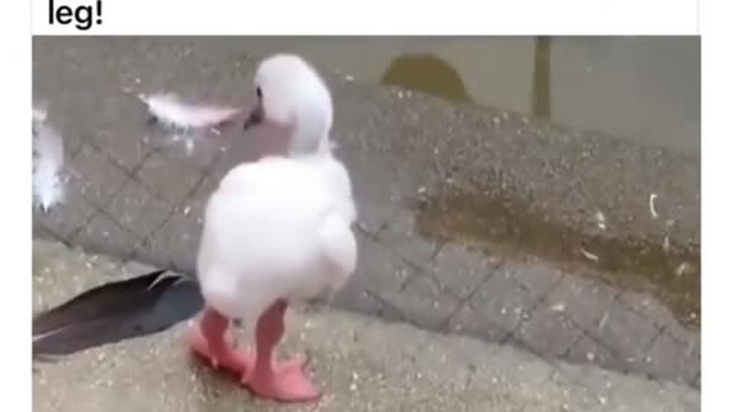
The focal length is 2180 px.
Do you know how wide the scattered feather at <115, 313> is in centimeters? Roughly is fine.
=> Approximately 5 cm.
